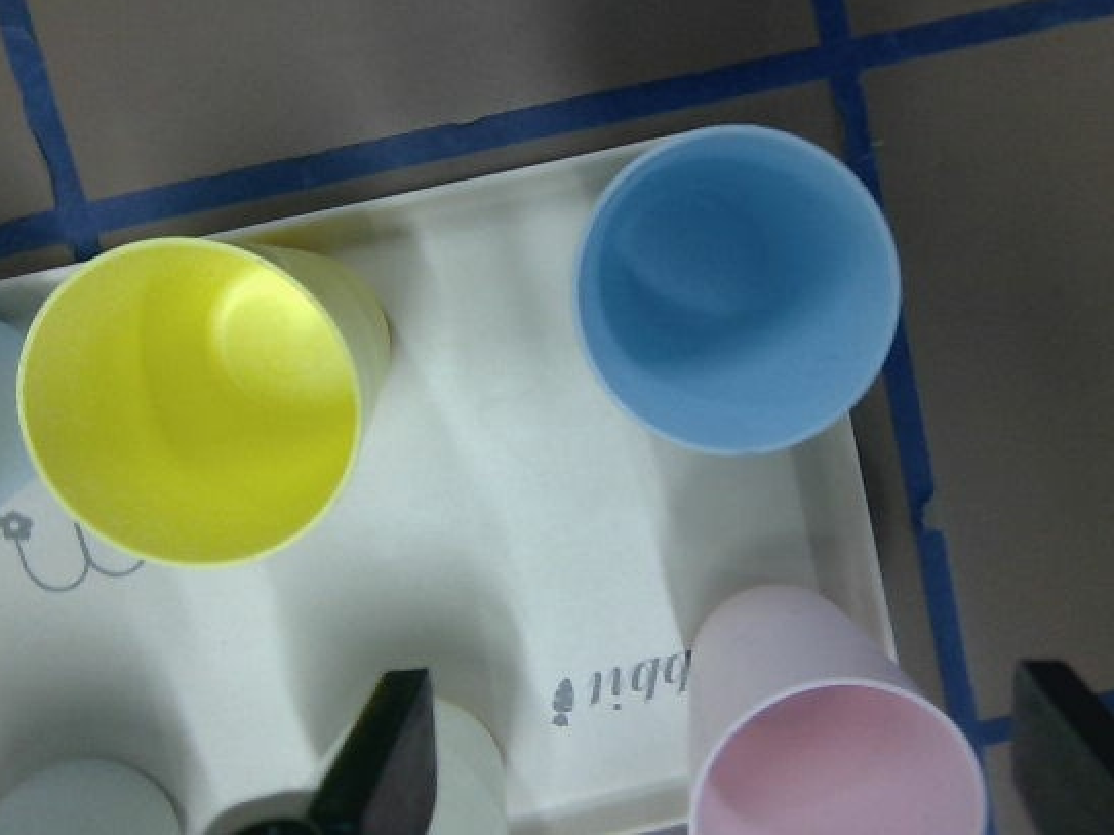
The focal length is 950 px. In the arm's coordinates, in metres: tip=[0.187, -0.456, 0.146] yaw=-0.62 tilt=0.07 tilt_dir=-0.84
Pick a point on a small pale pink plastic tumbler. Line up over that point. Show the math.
Small pale pink plastic tumbler: at (891, 764)
Spot straight below the gripper: (654, 463)
Error right in the picture ≈ 0.064 m
Error up in the picture ≈ -0.080 m
Picture right, in the arm's axes = (cos(yaw), sin(yaw)) = (cos(-0.62), sin(-0.62)) = (0.814, -0.581)
Picture up, in the arm's axes = (-sin(yaw), cos(yaw)) = (0.581, 0.814)
Move = error right × picture right + error up × picture up = 0.064 × (0.814, -0.581) + (-0.080) × (0.581, 0.814) = (0.006, -0.102) m
New position = tip + move = (0.187, -0.456) + (0.006, -0.102) = (0.193, -0.558) m
Distance to move = √(0.006² + (-0.102)²) = 0.102 m
Lined up before moving (within 0.02 m)? 0.102 ≥ 0.02, so no
